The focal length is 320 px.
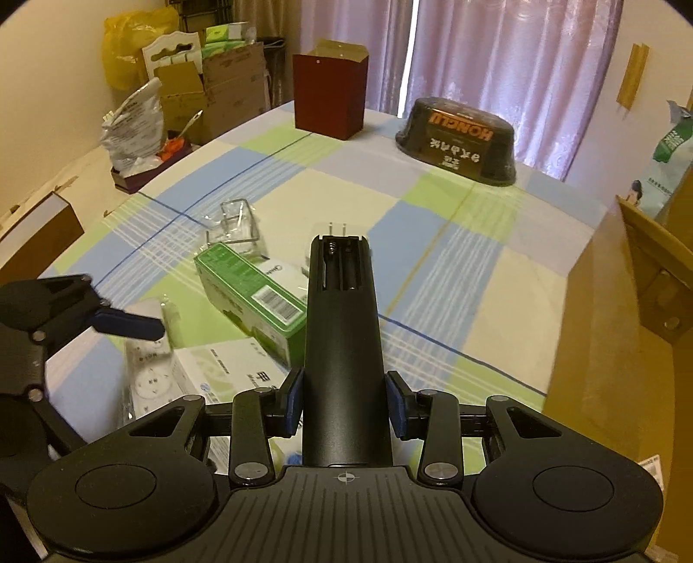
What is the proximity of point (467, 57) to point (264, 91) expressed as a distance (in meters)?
0.891

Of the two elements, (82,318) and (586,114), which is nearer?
(82,318)

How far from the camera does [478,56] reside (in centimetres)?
97.1

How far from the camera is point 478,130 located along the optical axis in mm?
400

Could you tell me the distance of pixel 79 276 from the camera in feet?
0.541

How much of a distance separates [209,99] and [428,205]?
98.0 cm

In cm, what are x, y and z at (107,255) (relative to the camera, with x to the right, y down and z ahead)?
(-29.1, -5.4, 31.8)

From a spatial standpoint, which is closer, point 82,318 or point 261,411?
point 261,411

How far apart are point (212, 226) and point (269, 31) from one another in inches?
64.92

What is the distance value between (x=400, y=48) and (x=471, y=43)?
31.3 cm

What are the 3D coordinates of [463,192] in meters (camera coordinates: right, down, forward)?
(0.167, -0.151, 0.421)

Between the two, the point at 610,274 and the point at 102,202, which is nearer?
the point at 610,274

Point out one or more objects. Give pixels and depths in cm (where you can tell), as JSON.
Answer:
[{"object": "black tub", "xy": [459, 138], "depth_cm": 41.9}, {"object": "table", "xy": [433, 225], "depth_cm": 36.9}, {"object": "bagged white remote", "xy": [150, 381], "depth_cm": 19.5}, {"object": "dark red box", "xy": [329, 97], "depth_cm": 44.7}, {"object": "green carton", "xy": [249, 299], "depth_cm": 22.5}, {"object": "clear plastic holder", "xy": [234, 225]}]

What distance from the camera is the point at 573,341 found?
0.768 ft

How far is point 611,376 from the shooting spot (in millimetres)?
141

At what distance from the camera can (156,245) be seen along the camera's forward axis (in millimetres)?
330

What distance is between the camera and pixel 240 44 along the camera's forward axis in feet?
3.024

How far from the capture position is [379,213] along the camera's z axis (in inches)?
14.84
